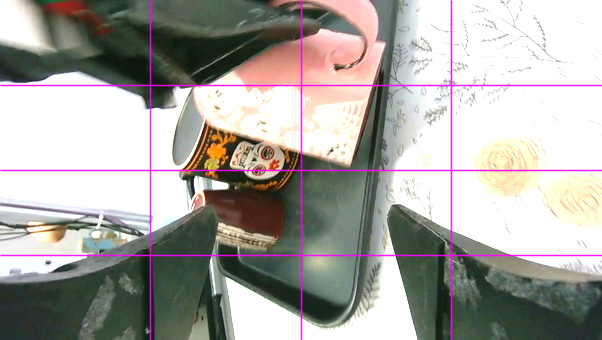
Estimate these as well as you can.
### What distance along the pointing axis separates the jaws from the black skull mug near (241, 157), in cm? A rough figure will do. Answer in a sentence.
The forward distance from the fingertips along the tool axis to the black skull mug near (241, 157) is 13 cm.

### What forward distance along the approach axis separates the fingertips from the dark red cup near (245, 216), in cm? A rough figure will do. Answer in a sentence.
Counting only the direction the gripper points, the dark red cup near (245, 216) is ahead of the jaw tips by 9 cm.

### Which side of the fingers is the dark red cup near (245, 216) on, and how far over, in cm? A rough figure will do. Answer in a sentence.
Lining my fingers up with the dark red cup near (245, 216) takes a sideways move of 6 cm to the left.

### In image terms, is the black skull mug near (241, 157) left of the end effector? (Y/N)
Y.

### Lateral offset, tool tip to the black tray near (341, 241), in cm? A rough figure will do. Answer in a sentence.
The left-right offset of the black tray near (341, 241) with respect to the end effector is 3 cm to the right.

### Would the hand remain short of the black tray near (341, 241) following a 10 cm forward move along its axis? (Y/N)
N.

